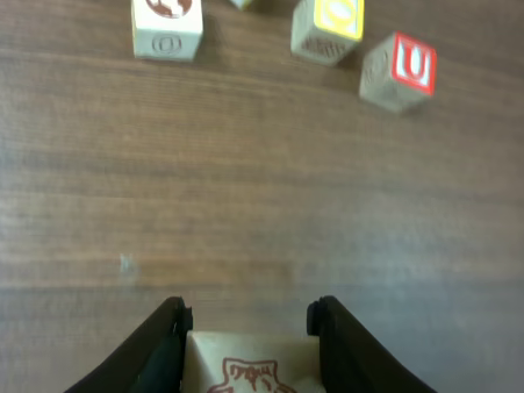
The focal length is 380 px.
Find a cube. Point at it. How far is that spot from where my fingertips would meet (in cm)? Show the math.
Where the fingertips would meet: at (249, 318), depth ≈ 9.5 cm
Cube: at (329, 11), depth ≈ 19.9 cm
Ahead = object depth − fingertip depth = 19.9 − 9.5 = 10.4 cm
Right of the fingertips ≈ 4.1 cm
Down from the fingertips ≈ -12.6 cm
Total distance = √(ahead² + right² + down²) = √(10.4² + 4.1² + (-12.6)²) = 16.8 cm
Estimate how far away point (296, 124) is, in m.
0.217
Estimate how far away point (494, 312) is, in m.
0.242
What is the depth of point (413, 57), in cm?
21.4
